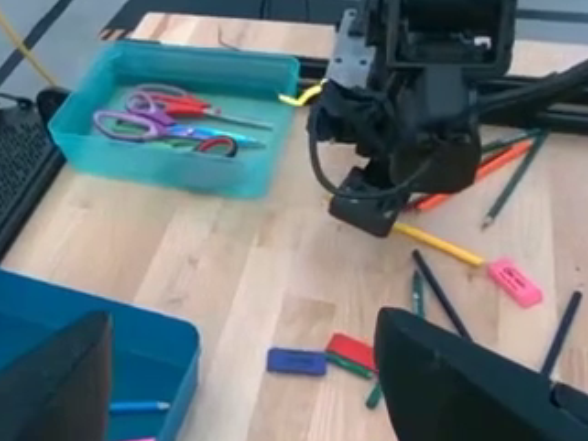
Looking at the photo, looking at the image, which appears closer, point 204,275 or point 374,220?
point 374,220

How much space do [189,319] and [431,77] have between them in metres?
0.297

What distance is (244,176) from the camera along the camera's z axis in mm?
632

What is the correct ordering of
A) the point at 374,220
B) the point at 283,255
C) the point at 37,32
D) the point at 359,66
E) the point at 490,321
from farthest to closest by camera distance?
1. the point at 37,32
2. the point at 359,66
3. the point at 283,255
4. the point at 490,321
5. the point at 374,220

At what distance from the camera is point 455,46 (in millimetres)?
442

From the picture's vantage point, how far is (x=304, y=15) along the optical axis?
102.91 inches

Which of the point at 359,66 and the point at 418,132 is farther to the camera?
the point at 359,66

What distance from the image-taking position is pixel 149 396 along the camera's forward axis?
19.56 inches

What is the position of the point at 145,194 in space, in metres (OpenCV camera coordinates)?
(-0.170, -0.029, 0.660)

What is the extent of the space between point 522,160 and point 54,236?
1.712 feet

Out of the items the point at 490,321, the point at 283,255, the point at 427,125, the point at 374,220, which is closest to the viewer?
the point at 427,125

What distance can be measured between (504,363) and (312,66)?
73.8 cm

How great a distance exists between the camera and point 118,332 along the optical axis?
19.97 inches

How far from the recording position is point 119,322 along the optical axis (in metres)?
0.494

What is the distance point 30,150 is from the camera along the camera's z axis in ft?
3.675

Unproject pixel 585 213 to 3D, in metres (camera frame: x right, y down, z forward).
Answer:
(0.287, -0.006, 0.650)

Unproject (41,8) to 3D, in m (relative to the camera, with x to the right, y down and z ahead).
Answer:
(-1.218, -1.028, 2.715)

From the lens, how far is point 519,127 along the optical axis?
735 millimetres

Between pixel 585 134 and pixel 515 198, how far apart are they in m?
0.137

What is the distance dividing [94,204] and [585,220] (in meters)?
0.513

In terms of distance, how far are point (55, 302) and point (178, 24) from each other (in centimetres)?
54.0

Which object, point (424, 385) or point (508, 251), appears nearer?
point (424, 385)

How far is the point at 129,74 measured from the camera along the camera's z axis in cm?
76.8
